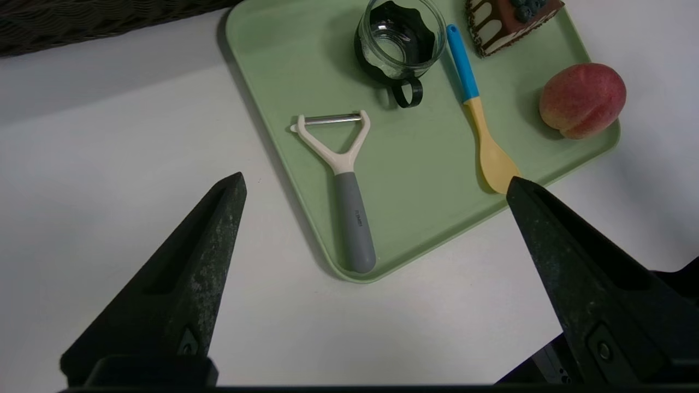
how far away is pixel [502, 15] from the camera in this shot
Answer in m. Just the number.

0.338

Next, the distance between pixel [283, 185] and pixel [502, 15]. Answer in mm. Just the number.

266

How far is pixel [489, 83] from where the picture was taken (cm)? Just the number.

37.4

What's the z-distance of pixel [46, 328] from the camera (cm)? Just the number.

24.2

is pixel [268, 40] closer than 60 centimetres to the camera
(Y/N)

Y

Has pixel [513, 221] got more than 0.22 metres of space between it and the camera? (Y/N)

Y

